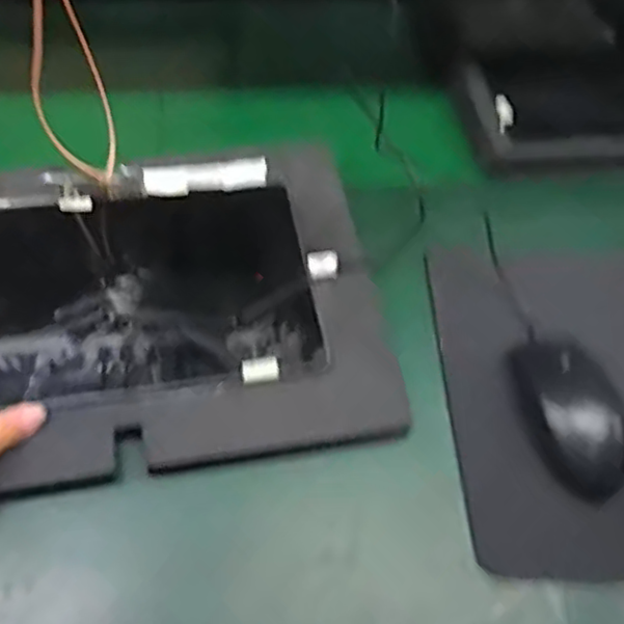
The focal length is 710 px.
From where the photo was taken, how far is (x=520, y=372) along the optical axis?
0.567 m

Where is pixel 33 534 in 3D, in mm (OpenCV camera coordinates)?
(-178, 139, 456)

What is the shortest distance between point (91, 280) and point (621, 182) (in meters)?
0.509

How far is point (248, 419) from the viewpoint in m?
0.494

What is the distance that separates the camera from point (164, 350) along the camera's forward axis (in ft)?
1.635

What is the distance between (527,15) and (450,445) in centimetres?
56.3

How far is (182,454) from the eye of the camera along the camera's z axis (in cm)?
48.1

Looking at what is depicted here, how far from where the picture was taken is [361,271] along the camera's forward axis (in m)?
0.565

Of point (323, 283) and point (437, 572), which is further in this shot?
point (323, 283)

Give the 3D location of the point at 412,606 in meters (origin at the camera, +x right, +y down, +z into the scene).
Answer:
(0.059, 0.180, 0.480)

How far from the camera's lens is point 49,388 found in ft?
1.549

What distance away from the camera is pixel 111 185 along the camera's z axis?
1.859ft

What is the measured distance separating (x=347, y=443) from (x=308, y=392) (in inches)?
1.65

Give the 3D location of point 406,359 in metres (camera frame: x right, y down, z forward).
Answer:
(0.067, 0.032, 0.543)

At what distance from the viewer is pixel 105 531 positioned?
0.465 meters

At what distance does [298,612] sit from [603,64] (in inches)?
26.56

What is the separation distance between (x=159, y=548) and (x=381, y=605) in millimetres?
143

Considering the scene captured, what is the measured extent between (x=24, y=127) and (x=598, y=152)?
1.753 feet

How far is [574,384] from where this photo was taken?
0.551 m
